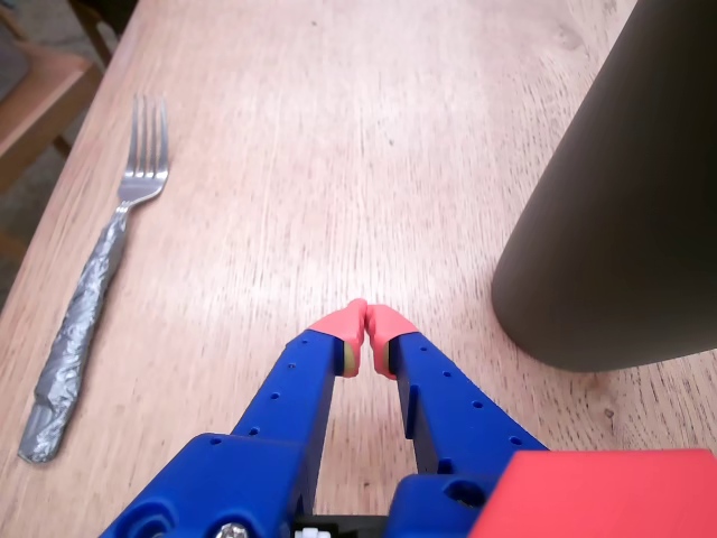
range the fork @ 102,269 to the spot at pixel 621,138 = 22 cm
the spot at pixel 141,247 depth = 32 cm
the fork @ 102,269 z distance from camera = 29 cm
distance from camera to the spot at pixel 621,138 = 15 cm
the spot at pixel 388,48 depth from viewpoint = 44 cm
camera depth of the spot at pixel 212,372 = 27 cm
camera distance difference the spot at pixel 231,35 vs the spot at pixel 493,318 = 15 cm
